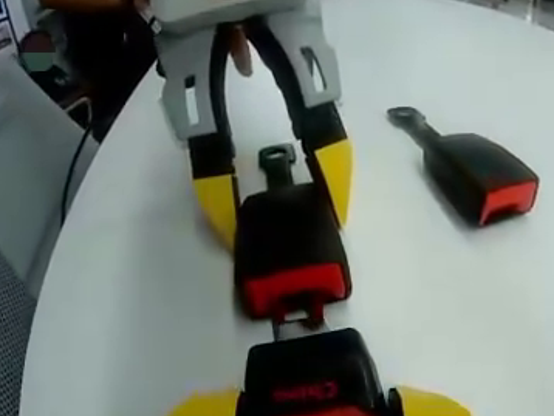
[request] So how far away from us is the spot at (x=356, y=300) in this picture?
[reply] 0.151 m
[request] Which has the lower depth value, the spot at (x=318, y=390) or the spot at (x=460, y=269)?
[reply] the spot at (x=318, y=390)
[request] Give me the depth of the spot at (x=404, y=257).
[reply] 0.164 m
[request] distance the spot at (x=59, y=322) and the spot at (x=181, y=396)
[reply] 0.115 m
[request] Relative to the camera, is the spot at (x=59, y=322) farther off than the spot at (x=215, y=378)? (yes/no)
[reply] yes
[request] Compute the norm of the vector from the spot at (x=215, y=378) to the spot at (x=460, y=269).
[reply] 0.134 m
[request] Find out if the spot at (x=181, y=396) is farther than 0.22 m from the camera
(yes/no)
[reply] no
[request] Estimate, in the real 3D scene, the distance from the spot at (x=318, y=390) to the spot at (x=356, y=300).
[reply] 0.063 m
